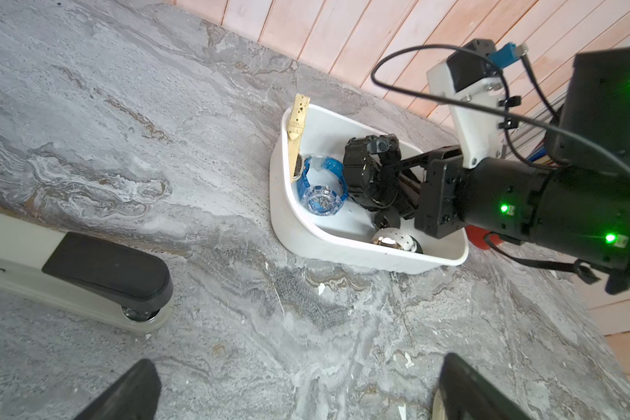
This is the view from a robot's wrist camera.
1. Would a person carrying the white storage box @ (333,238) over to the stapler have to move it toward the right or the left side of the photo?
Left
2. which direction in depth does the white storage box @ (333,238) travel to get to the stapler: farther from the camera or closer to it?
Closer
